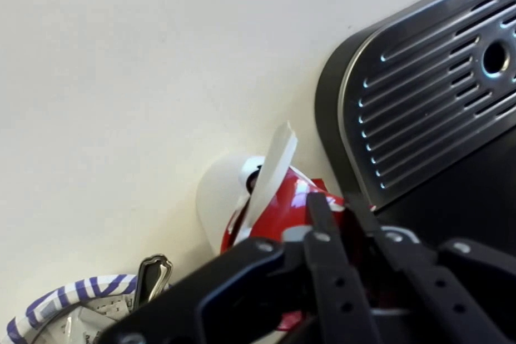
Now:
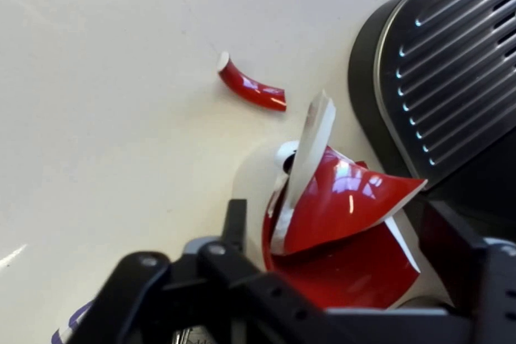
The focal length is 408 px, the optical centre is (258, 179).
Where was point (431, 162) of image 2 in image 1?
[382, 186]
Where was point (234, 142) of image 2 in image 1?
[203, 149]
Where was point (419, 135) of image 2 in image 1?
[373, 161]
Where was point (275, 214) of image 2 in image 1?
[234, 231]
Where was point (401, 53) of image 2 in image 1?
[365, 85]
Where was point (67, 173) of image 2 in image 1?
[34, 166]
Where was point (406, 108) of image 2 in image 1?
[364, 135]
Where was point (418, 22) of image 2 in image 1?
[383, 58]
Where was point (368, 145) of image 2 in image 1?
[328, 164]
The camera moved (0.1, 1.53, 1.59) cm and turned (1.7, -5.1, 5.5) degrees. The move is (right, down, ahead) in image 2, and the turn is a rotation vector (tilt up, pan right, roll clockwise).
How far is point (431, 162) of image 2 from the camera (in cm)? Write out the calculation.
Match in image 1: (382, 186)
Lens distortion: small
With the camera's turn undone = (382, 186) rotated by (-1.7, 5.1, -5.5) degrees = (424, 184)
Disparity in y = 184 - 162 = 22 px
Pixels from centre = 184 - 179 = 5 px
Depth = (focal length * move down - pixels from centre * move ahead) / disparity = (408 * 1.53 - 5 * 1.59) / 22 = (624.24 - 7.95) / 22 = 616.29 / 22 = 28.0 cm
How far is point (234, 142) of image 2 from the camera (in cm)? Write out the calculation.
Match in image 1: (203, 149)
Lens distortion: small
With the camera's turn undone = (203, 149) rotated by (-1.7, 5.1, -5.5) degrees = (238, 165)
Disparity in y = 165 - 142 = 23 px
Pixels from centre = 165 - 179 = -14 px
Depth = (focal length * move down - pixels from centre * move ahead) / disparity = (408 * 1.53 - (-14) * 1.59) / 23 = (624.24 - (-22.26)) / 23 = 646.5 / 23 = 28.1 cm
